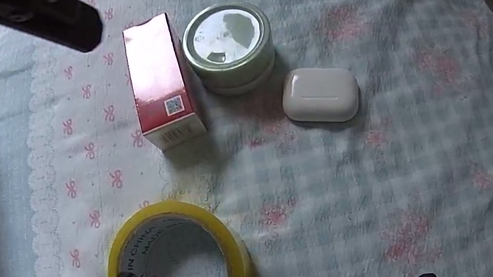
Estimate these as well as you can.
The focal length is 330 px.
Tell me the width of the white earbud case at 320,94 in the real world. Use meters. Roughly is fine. 0.06 m
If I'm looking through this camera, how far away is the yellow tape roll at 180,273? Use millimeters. 229 mm
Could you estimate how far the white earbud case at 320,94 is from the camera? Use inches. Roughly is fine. 9 in
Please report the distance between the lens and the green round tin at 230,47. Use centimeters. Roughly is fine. 22 cm
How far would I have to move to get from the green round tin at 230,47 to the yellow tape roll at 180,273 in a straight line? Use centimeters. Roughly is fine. 17 cm
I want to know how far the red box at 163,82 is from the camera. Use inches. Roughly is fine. 9 in
